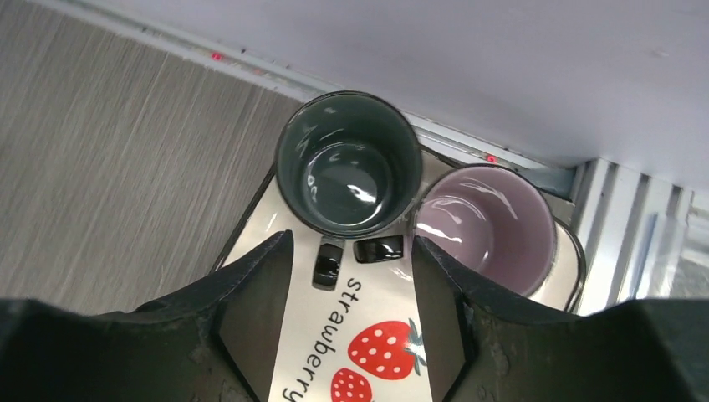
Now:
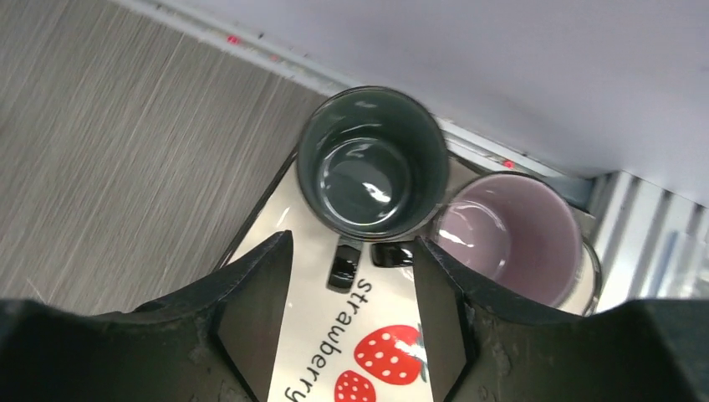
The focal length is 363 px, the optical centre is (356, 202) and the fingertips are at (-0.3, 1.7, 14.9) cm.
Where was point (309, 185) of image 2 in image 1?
[292, 191]
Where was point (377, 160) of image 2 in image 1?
[360, 162]
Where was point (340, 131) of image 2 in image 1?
[319, 137]
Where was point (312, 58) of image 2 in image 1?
[294, 68]
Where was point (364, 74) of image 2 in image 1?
[345, 81]
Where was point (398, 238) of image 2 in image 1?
[376, 233]
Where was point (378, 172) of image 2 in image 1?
[363, 174]
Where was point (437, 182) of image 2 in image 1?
[413, 178]
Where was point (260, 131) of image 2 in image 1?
[245, 142]
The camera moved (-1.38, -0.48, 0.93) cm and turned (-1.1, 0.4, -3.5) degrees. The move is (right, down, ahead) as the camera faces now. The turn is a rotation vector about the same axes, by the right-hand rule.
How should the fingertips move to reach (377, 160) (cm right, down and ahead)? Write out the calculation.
Same point in image 1: (360, 162)
Lens distortion: small
Without the rotation = (360, 162) rotated by (1.1, -0.4, 3.5) degrees = (360, 155)
Disparity in x = 360 - 377 = -17 px
Pixels from centre = 360 - 356 = 4 px
Depth = (focal length * move right - pixels from centre * move ahead) / disparity = (363 * (-1.38) - 4 * 0.93) / (-17) = (-500.94 - 3.72) / (-17) = -504.66 / (-17) = 29.7 cm
Right of the camera = (x - centre x) * depth / focal length = (377 - 356) * 29.7 / 363 = 1.7 cm
Down from the camera = (y - centre y) * depth / focal length = (160 - 202) * 29.7 / 363 = -3.4 cm
Offset = (right, down, depth) - fingertips = (1.7, -3.4, 29.7) - (-0.3, 1.7, 14.9) = (2.0, -5.1, 14.8) cm
Between the fingers? no
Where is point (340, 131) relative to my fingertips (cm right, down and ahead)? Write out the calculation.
Same point in image 1: (319, 137)
Lens distortion: small
Without the rotation = (319, 137) rotated by (1.1, -0.4, 3.5) degrees = (321, 128)
Disparity in x = 321 - 340 = -19 px
Pixels from centre = 321 - 356 = -35 px
Depth = (focal length * move right - pixels from centre * move ahead) / disparity = (363 * (-1.38) - (-35) * 0.93) / (-19) = (-500.94 - (-32.55)) / (-19) = -468.39 / (-19) = 24.7 cm
Right of the camera = (x - centre x) * depth / focal length = (340 - 356) * 24.7 / 363 = -1.1 cm
Down from the camera = (y - centre y) * depth / focal length = (131 - 202) * 24.7 / 363 = -4.8 cm
Offset = (right, down, depth) - fingertips = (-1.1, -4.8, 24.7) - (-0.3, 1.7, 14.9) = (-0.8, -6.5, 9.8) cm
Between the fingers? no
